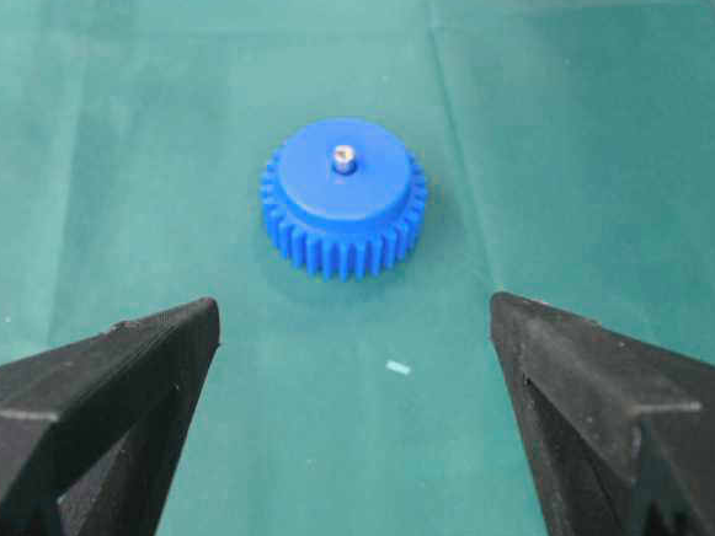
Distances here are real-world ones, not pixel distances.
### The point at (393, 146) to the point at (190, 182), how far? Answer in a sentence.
The distance is about 124 millimetres.

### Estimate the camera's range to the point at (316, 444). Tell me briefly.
381 millimetres.

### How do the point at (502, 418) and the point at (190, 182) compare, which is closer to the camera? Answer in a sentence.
That would be the point at (502, 418).

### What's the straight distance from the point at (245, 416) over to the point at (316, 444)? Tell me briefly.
Estimated: 38 millimetres.

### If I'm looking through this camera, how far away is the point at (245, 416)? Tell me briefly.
388 millimetres from the camera.

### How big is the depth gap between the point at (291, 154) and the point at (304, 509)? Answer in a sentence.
It's 73 millimetres deeper.

